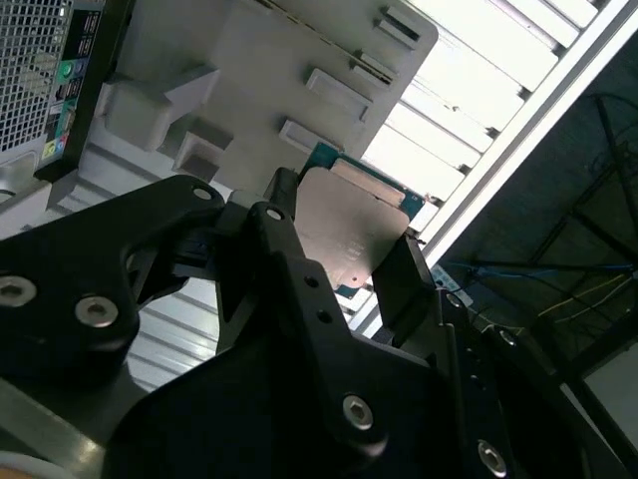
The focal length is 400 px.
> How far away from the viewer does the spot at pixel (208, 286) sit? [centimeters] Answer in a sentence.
From the viewpoint of this photo, the spot at pixel (208, 286) is 44.0 centimeters away.
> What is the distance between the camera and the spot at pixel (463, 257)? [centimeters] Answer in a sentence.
From the lens, the spot at pixel (463, 257) is about 137.1 centimeters away.
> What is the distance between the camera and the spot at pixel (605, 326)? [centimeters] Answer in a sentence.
The spot at pixel (605, 326) appears at a camera distance of 151.2 centimeters.
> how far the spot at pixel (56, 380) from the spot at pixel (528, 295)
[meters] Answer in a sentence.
The actual distance between the spot at pixel (56, 380) and the spot at pixel (528, 295) is close to 1.596 meters.
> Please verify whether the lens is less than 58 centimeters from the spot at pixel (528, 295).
No
